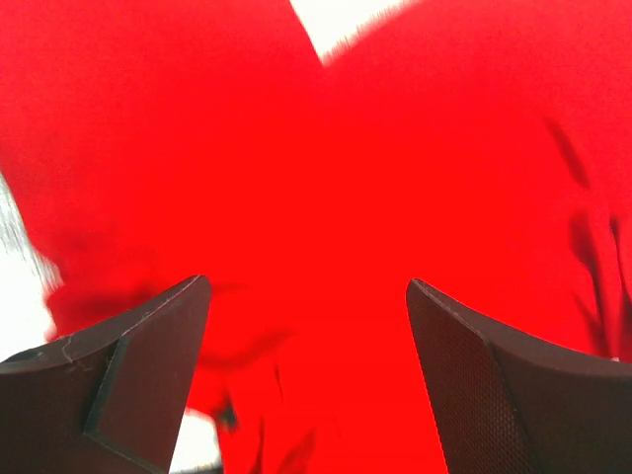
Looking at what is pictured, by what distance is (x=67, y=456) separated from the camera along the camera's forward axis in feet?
0.224

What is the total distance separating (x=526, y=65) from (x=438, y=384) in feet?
0.801

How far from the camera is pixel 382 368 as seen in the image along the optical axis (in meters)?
0.296

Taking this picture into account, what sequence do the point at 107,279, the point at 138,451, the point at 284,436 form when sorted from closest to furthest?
1. the point at 138,451
2. the point at 107,279
3. the point at 284,436

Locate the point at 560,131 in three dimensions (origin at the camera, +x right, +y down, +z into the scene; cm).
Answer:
(18.7, -8.1, 28.4)

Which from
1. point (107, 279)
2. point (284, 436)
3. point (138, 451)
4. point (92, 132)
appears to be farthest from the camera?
point (284, 436)

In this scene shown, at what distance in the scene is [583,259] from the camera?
333mm

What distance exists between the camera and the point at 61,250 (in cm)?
20.7

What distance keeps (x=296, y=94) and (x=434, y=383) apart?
0.549 ft

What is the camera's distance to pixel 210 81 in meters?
0.203

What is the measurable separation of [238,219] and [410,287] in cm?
11.9

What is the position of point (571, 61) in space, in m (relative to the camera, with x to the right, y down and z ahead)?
(0.185, -0.126, 0.269)

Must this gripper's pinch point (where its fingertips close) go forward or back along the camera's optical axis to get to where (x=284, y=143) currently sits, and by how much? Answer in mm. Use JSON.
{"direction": "forward", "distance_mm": 73}

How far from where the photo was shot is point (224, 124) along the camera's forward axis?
0.210 meters

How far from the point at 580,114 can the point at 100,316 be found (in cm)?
35.7

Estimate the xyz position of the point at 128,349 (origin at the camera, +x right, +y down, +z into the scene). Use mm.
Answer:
(-40, 24, 86)

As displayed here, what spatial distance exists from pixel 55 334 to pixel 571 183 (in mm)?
375

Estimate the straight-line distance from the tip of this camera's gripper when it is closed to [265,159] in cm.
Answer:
9.9

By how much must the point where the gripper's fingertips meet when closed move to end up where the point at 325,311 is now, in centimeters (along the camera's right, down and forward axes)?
(1.3, 3.0, 11.5)

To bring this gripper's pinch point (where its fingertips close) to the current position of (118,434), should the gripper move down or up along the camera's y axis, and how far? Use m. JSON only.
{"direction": "down", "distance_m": 0.024}

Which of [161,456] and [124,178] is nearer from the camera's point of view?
[161,456]

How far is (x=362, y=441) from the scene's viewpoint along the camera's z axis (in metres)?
0.311

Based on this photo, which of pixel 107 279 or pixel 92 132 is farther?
pixel 107 279

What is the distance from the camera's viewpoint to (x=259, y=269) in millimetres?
242

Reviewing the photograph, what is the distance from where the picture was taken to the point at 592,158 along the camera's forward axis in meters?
0.302

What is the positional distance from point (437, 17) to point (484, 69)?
0.047 meters

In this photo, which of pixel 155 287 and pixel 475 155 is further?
pixel 475 155
